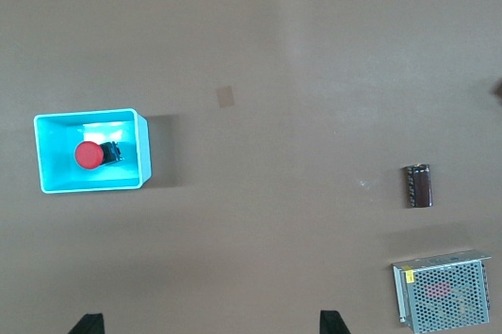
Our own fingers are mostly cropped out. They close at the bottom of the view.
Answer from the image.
Left or right: where is the red button at (89, 154) relative to the jaws? Answer in a sentence.
For the red button at (89, 154), it's left.
in gripper frame, up/down to the cyan box at (145, 146) (millimetres)? A rough figure will do. Tell me briefly.
Just 83 millimetres up.
Where does the cyan box at (145, 146) sit, left or right, with respect to the gripper? Answer in a sentence.
I'm going with left.
Quick check: fingertips to the cyan box at (145, 146), along the approach axis, how far (millimetres)? A rough figure will do. Tell me briefly.
Roughly 384 millimetres ahead of the tips.
In the image seen by the wrist camera, must the arm shift upward or downward to aim at the red button at (89, 154)? Answer in a sentence.
Camera frame says up.
Along the approach direction, how far is the red button at (89, 154) past the fingertips (millimetres)? A rough figure will do. Tell me briefly.
Something like 332 millimetres.
